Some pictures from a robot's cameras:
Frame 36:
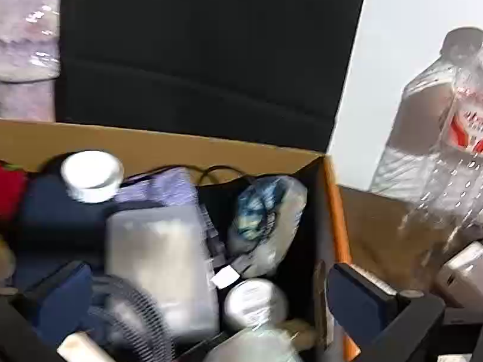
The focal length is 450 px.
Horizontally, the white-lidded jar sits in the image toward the left.
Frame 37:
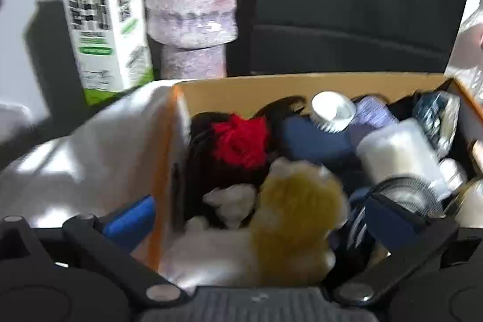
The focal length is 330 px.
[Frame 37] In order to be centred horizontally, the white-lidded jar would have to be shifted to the left.
